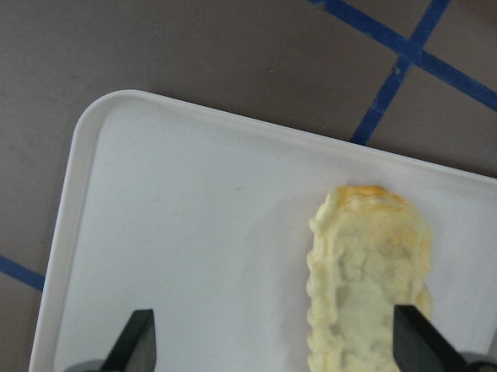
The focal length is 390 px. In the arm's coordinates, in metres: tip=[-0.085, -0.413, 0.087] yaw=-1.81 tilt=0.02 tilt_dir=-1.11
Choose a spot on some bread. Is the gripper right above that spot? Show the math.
Bread: pixel (369, 258)
Where the gripper would land: (259, 251)
Error right in the image ≈ 0.059 m
Error up in the image ≈ 0.004 m
Image right, in the arm's axes = (cos(yaw), sin(yaw)) = (cos(-1.81), sin(-1.81)) = (-0.237, -0.972)
Image up, in the arm's axes = (-sin(yaw), cos(yaw)) = (0.972, -0.237)
Move = error right × image right + error up × image up = 0.059 × (-0.237, -0.972) + 0.004 × (0.972, -0.237) = (-0.010, -0.058) m
Target = tip + move = (-0.085, -0.413) + (-0.010, -0.058) = (-0.095, -0.471) m
Length of the move = √((-0.010)² + (-0.058)²) = 0.059 m
Lined up (within 0.02 m)? 0.059 ≥ 0.02, so no
